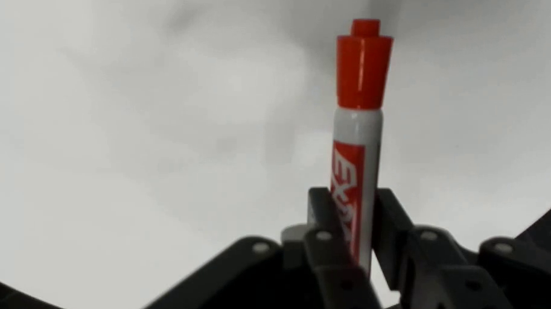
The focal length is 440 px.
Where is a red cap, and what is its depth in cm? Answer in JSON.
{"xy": [363, 46], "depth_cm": 14.3}
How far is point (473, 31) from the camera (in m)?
0.25
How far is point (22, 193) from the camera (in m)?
0.33
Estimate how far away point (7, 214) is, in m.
0.34
